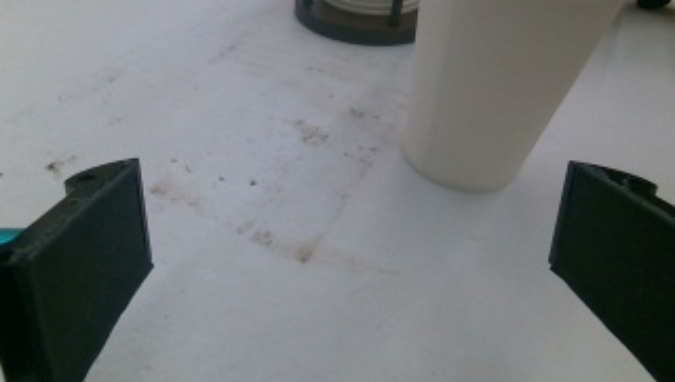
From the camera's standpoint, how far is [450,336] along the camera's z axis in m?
0.152

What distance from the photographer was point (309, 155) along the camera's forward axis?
0.699 feet

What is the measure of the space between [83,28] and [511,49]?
0.274 m

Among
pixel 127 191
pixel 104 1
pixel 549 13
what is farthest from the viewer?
pixel 104 1

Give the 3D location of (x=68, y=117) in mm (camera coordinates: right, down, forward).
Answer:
(-135, -37, 220)

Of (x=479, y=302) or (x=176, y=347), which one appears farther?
(x=479, y=302)

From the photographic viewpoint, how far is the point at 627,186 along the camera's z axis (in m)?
0.088

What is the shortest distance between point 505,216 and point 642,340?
115 mm

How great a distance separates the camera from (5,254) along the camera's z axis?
0.061 m

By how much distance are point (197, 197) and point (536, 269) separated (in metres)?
0.135

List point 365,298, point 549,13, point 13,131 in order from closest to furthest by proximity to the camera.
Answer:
point 549,13 < point 365,298 < point 13,131

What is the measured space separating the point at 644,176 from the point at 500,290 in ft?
0.362

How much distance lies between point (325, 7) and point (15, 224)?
234mm

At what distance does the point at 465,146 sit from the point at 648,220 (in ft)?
0.354

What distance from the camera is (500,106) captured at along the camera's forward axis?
16.8cm

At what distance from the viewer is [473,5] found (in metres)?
0.145

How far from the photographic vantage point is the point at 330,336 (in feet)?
0.485

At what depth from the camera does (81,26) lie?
11.60 inches

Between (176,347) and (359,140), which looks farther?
(359,140)

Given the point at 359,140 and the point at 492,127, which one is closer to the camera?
the point at 492,127

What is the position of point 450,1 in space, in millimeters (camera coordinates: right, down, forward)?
(37, -62, 150)

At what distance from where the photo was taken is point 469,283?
0.168 meters

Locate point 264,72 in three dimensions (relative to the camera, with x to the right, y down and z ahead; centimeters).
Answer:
(-4.3, -7.0, 26.5)
